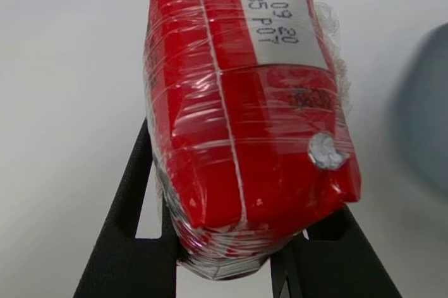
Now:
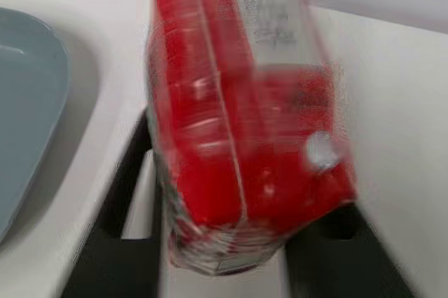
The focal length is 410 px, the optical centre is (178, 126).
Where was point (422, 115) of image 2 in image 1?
out of view
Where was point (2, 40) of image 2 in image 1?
out of view
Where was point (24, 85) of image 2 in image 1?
out of view
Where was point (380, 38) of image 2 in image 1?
out of view
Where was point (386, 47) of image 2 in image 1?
out of view
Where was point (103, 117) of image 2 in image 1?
out of view
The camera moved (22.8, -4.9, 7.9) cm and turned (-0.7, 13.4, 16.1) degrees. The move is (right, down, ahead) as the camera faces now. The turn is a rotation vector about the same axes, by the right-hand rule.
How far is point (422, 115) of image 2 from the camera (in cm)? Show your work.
Same point in image 1: out of view, so can't triangulate
Depth by eye ≈ 20.4 cm
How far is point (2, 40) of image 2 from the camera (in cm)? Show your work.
Same point in image 1: out of view, so can't triangulate
Depth by eye ≈ 23.0 cm
